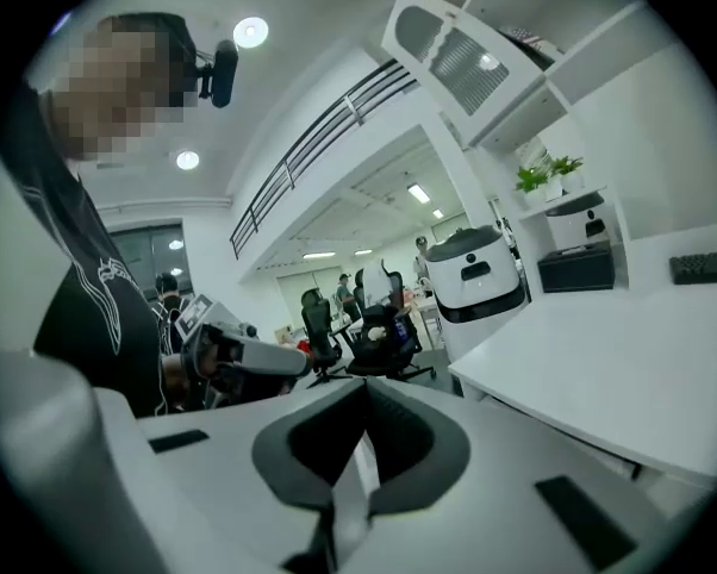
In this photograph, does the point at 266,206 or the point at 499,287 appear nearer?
the point at 499,287

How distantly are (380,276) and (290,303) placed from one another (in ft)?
13.48

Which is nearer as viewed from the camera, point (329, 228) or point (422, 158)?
point (422, 158)

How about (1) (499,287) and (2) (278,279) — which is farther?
(2) (278,279)

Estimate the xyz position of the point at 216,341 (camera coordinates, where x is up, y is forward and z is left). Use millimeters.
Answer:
(-57, 161, 153)

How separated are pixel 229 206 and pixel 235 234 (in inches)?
38.84

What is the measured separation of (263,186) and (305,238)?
1.46 m

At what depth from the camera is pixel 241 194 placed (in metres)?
3.83

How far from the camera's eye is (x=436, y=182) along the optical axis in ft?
10.86

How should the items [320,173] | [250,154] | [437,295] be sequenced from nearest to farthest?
[437,295] < [320,173] < [250,154]

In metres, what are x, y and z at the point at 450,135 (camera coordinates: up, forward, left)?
(1.519, 1.352, -0.895)

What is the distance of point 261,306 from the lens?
455.4cm

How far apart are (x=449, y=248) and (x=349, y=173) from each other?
1.80 meters

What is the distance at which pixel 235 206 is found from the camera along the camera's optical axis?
4.08m

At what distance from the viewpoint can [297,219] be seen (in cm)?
276.1

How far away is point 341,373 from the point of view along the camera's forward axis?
6.742 feet

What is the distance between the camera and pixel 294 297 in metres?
5.17

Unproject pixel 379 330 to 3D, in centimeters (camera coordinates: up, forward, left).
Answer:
(-33.9, 136.5, -16.1)

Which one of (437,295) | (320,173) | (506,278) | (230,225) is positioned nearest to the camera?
(506,278)

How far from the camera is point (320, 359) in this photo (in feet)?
5.67

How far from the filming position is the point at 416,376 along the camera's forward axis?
1459 mm

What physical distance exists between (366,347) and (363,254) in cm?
423.4

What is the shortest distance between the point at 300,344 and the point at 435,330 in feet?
5.48
